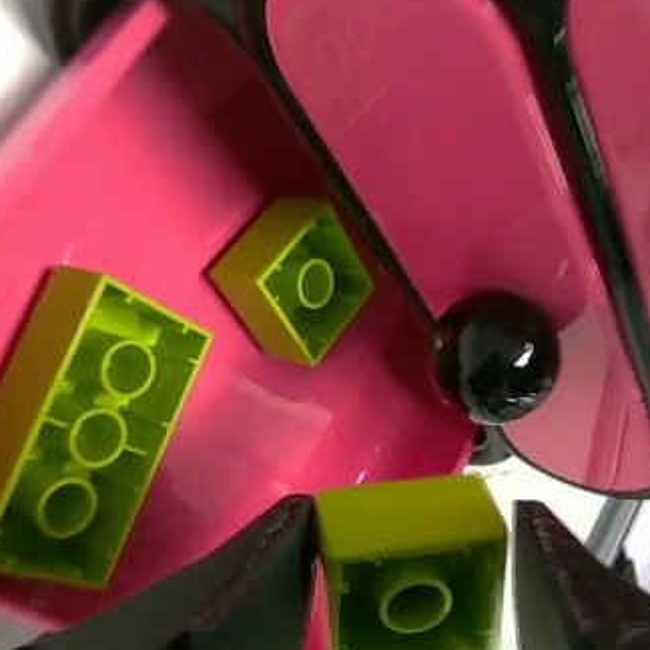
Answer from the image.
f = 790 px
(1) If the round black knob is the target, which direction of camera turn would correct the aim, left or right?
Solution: right
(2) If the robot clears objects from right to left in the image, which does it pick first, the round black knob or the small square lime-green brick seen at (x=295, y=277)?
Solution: the round black knob
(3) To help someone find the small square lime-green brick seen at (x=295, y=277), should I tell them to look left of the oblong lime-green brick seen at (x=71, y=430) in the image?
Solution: no
